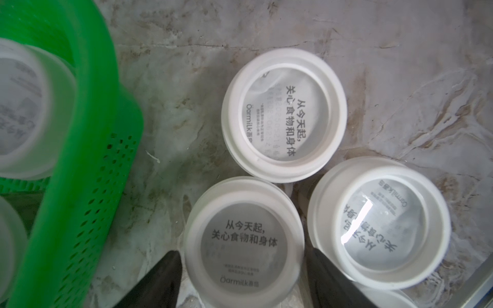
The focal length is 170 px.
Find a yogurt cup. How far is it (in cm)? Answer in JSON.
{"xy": [285, 113], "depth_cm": 10.2}
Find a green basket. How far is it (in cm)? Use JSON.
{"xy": [64, 27], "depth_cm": 7.4}
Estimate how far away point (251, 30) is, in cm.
16.8
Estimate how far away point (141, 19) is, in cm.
16.8
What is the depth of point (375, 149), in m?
0.170
